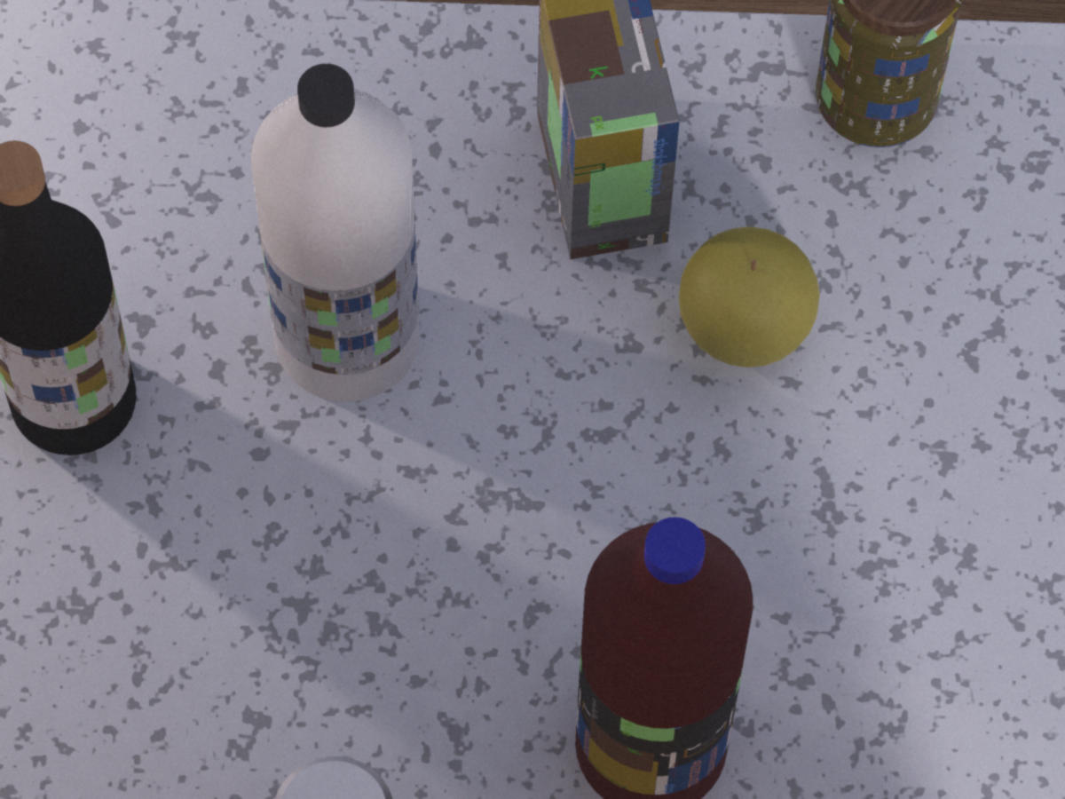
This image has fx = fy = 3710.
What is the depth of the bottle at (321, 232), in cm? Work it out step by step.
Real size ≈ 8.6 cm
Opposite edges: (260, 236), (414, 228)
Size in pixels = √((414 - 260)² + (236 - 228)²) = 154 px
Distance from the camera = focal length × real size / size in pixels = 3710 × 8.6 / 154 = 207.2 cm
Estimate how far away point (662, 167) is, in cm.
217.1
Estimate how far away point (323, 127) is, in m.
1.96
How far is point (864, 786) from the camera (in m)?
2.13
